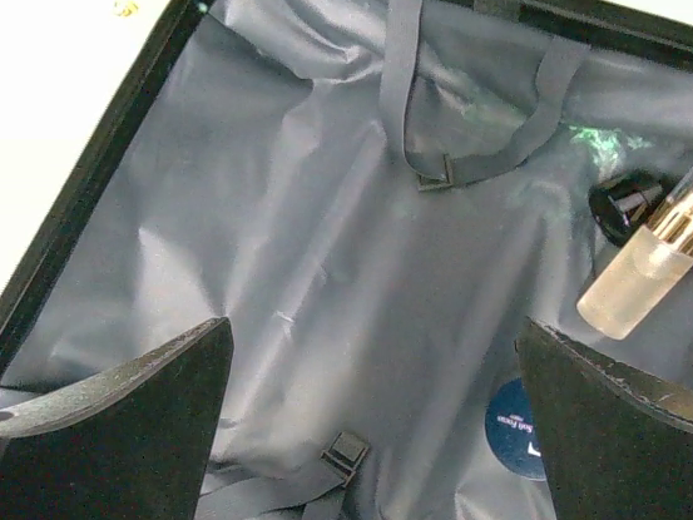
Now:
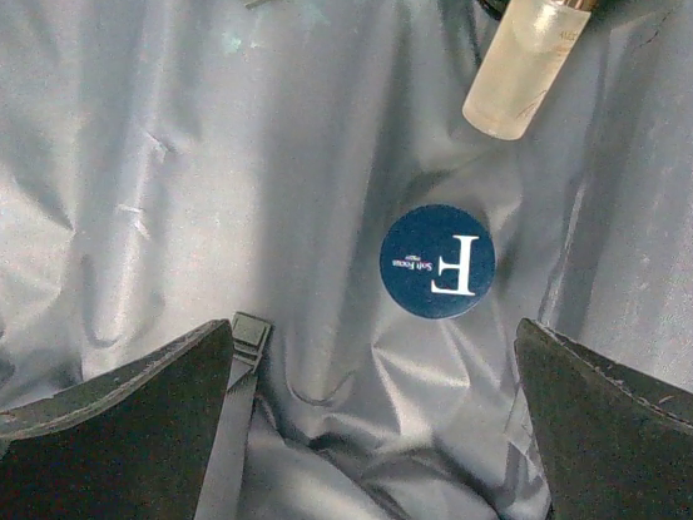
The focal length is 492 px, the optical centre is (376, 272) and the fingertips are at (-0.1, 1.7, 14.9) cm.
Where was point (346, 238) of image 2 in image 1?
[459, 387]
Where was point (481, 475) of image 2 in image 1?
out of view
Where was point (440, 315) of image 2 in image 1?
[531, 475]
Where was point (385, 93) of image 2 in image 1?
[515, 278]
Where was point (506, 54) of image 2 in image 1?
[624, 272]
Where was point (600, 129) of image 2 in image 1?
out of view
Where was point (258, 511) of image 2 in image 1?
out of view
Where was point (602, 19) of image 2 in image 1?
out of view
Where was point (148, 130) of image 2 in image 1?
[319, 260]
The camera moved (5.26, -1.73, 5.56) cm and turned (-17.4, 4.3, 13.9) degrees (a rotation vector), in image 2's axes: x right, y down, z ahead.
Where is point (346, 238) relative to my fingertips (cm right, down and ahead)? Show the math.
In image 1: (459, 387)
Lens distortion: small
With the camera's turn undone = (459, 387) rotated by (17.4, -4.3, -13.9) degrees = (427, 218)
Disparity in x = 427 - 346 = 81 px
Pixels from centre = 427 - 376 = 51 px
Depth = (focal length * move right - pixels from centre * move ahead) / disparity = (492 * 5.26 - 51 * 5.56) / 81 = (2587.92 - 283.56) / 81 = 2304.36 / 81 = 28.4 cm
Right of the camera = (x - centre x) * depth / focal length = (346 - 376) * 28.4 / 492 = -1.7 cm
Down from the camera = (y - centre y) * depth / focal length = (238 - 272) * 28.4 / 492 = -2.0 cm
Offset = (right, down, depth) - fingertips = (-1.7, -2.0, 28.4) - (-0.1, 1.7, 14.9) = (-1.6, -3.7, 13.5) cm
Between the fingers? no
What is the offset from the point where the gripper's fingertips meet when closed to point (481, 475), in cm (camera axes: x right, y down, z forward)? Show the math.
In image 1: out of view, so can't triangulate
Depth ≈ 28.0 cm
Right of the camera = (x - centre x) * depth / focal length = (481 - 376) * 28.0 / 492 = 6.0 cm
Down from the camera = (y - centre y) * depth / focal length = (475 - 272) * 28.0 / 492 = 11.6 cm
Offset = (right, down, depth) - fingertips = (6.0, 11.6, 28.0) - (-0.1, 1.7, 14.9) = (6.1, 9.9, 13.1) cm
Between the fingers? no
